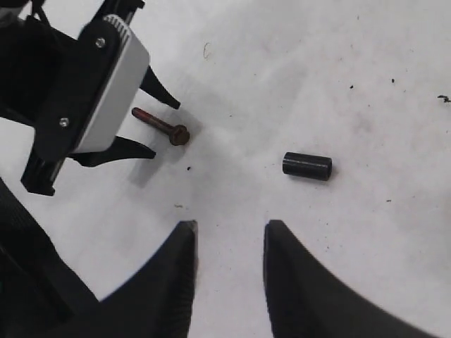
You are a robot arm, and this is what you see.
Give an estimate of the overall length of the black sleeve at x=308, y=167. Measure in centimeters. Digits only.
3.6
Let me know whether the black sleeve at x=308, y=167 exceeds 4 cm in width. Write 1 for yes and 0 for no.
0
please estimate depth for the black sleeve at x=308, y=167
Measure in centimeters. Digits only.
25.6
